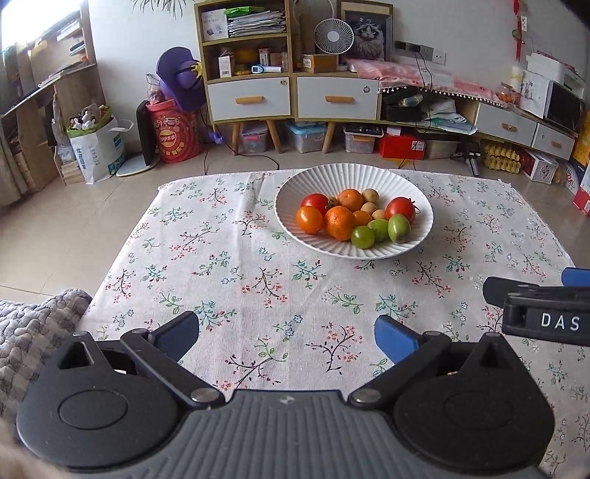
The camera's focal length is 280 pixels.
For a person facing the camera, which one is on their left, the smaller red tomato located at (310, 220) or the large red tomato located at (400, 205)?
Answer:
the large red tomato
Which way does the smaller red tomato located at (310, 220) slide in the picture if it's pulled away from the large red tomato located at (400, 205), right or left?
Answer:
left
